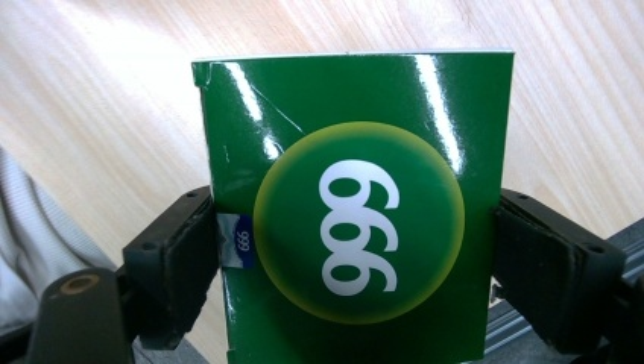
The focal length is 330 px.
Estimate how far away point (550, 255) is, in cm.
6.9
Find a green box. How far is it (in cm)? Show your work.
Position in the image: (356, 138)
Endpoints: (216, 207), (492, 207)
Apparent size = 492 - 216 = 276 px
True size ~ 7.2 cm
Depth = focal length * true size / apparent size = 330 * 7.2 / 276 = 8.6 cm
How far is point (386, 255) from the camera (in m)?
0.087
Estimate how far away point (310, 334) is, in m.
0.094
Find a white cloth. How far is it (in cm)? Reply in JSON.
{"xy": [47, 249], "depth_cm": 28.5}
